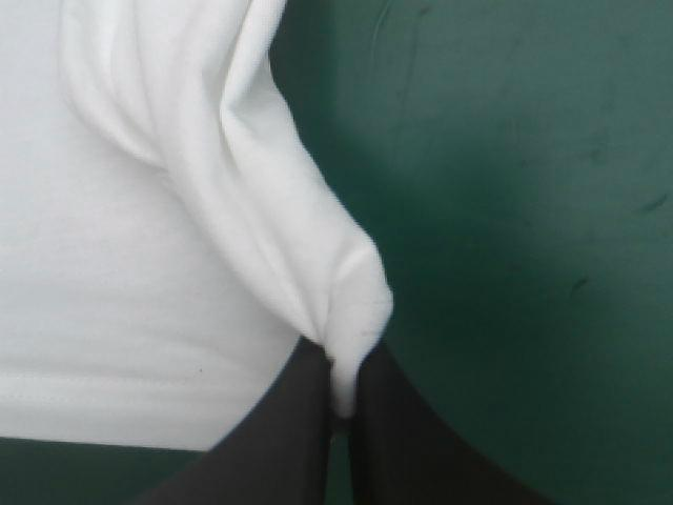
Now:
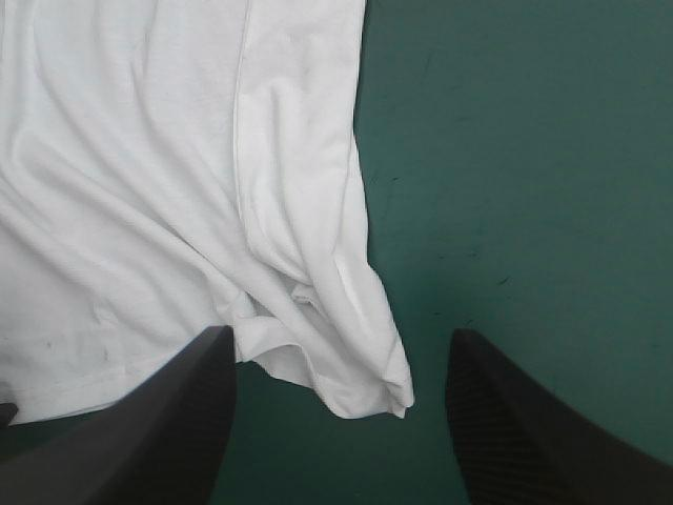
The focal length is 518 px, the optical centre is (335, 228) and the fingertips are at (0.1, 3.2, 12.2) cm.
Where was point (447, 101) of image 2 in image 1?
out of view
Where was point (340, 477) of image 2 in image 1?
out of view
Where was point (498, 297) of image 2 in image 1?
[644, 234]
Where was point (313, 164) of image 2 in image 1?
out of view
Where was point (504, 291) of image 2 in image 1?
[655, 224]
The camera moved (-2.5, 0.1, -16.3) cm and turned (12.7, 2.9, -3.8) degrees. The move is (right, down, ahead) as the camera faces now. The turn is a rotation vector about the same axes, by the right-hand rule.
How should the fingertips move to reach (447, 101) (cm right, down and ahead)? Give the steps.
In image 1: out of view, so can't triangulate
Depth ≈ 33.3 cm
Right of the camera = (x - centre x) · depth / focal length = (447 - 335) · 33.3 / 518 = 7.2 cm
Down from the camera = (y - centre y) · depth / focal length = (101 - 228) · 33.3 / 518 = -8.2 cm
From the fingertips = (right, down, depth) - fingertips = (7.2, -8.2, 33.3) - (0.1, 3.2, 12.2) = (7.1, -11.4, 21.1) cm
Would closing now pinch that exact spot? no
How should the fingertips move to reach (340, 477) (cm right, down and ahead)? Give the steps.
In image 1: out of view, so can't triangulate
Depth ≈ 32.1 cm
Right of the camera = (x - centre x) · depth / focal length = (340 - 335) · 32.1 / 518 = 0.3 cm
Down from the camera = (y - centre y) · depth / focal length = (477 - 228) · 32.1 / 518 = 15.4 cm
From the fingertips = (right, down, depth) - fingertips = (0.3, 15.4, 32.1) - (0.1, 3.2, 12.2) = (0.2, 12.2, 19.9) cm
Would closing now pinch that exact spot? no
